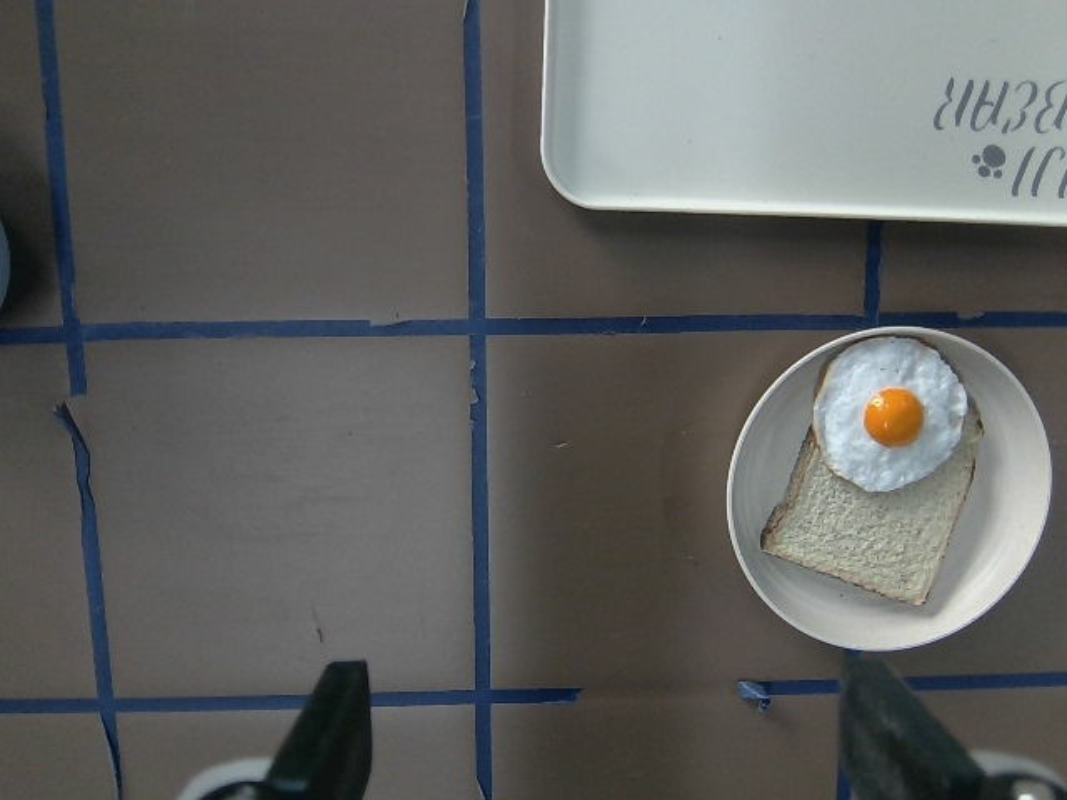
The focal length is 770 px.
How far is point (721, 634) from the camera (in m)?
0.50
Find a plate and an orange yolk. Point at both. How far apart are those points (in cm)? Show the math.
Plate: pixel (997, 529), depth ≈ 47.7 cm
Orange yolk: pixel (894, 409), depth ≈ 44.3 cm
Gap across the image ≈ 10.9 cm
Depth gap = 47.7 - 44.3 = 3.4 cm
Total distance = √(gap across the image² + depth gap²) = √(10.9² + 3.4²) = 11.4 cm
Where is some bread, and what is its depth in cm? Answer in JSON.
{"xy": [876, 540], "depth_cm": 47.1}
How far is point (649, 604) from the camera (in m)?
0.49
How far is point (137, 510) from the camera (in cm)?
47.5
